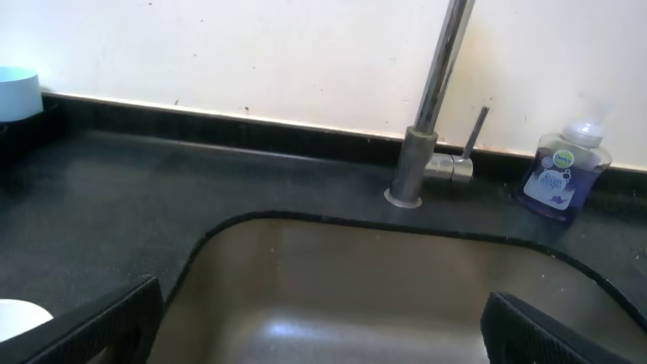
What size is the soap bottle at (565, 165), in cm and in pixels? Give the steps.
Real size ≈ 12.7 cm
Edges: (536, 210), (596, 119)
Apparent size = √((596 − 536)² + (210 − 119)²) = 109 px
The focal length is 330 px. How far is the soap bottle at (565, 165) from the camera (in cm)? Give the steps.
Distance = focal length × real size ÷ apparent size = 330 × 12.7 ÷ 109 = 38.4 cm
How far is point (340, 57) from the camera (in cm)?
42.5
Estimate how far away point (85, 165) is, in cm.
40.0
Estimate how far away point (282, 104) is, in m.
0.455
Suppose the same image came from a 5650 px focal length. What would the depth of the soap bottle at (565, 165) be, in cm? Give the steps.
Distance = focal length × real size ÷ apparent size = 5650 × 12.7 ÷ 109 = 658.3 cm
